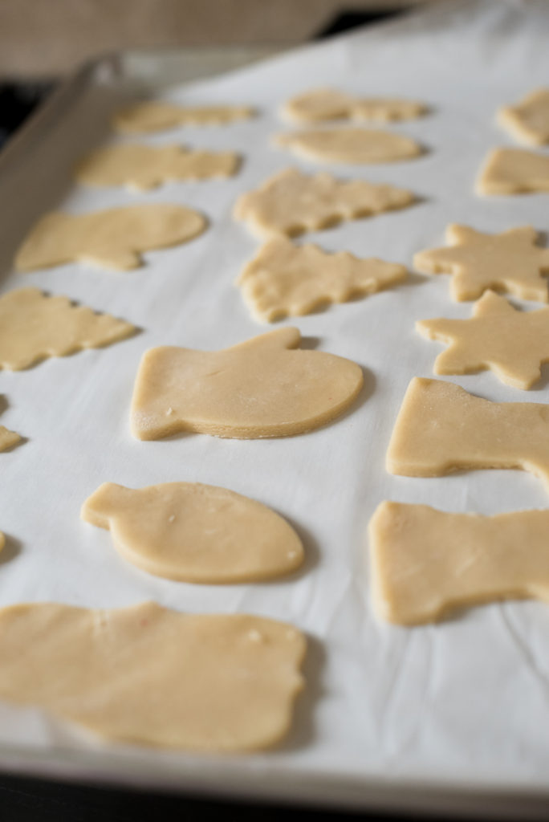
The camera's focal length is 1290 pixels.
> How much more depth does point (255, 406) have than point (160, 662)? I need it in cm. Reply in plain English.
From the camera, point (255, 406) is more distant than point (160, 662) by 8.1cm.
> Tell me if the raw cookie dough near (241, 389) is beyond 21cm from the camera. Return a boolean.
true
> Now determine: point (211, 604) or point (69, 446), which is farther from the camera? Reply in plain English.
Comparing how far point (211, 604) and point (69, 446) are from the camera, the farther is point (69, 446).
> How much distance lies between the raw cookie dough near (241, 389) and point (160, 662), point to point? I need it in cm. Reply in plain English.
The vector from the raw cookie dough near (241, 389) to point (160, 662) has a length of 12.5cm.
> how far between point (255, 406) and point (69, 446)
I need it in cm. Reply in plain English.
distance from point (255, 406) to point (69, 446) is roughly 7.0cm
